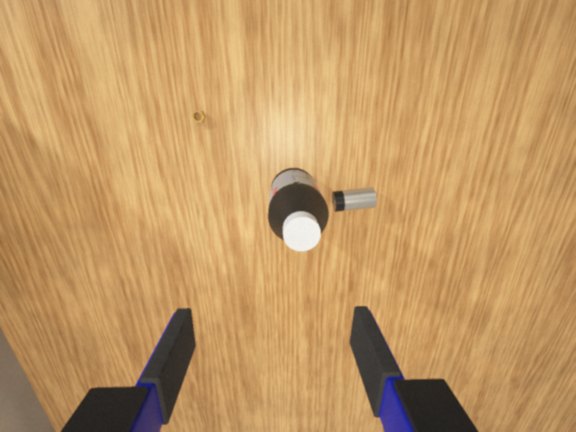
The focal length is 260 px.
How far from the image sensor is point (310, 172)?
32.3 cm

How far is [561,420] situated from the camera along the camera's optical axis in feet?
1.717

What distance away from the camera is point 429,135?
12.26 inches

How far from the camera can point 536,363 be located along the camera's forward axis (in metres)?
0.460

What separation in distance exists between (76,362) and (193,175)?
385mm

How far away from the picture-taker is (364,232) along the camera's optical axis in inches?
14.00

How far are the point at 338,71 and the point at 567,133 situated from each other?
295 mm

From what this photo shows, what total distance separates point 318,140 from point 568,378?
2.117 feet

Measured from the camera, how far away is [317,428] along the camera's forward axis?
507 millimetres

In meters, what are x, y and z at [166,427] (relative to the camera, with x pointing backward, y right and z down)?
(-0.490, -0.232, 0.402)

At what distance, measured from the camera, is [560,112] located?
30.7 cm

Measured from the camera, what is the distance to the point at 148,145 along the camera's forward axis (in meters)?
0.305

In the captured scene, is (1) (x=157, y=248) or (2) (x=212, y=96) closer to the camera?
(2) (x=212, y=96)

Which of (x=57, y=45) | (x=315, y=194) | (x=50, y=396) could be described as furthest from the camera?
(x=50, y=396)

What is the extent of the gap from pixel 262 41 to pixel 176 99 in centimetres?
11.2

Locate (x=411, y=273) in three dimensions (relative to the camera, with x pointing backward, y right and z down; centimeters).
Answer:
(-38.2, 18.4, 8.5)

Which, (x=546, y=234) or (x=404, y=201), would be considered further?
(x=546, y=234)
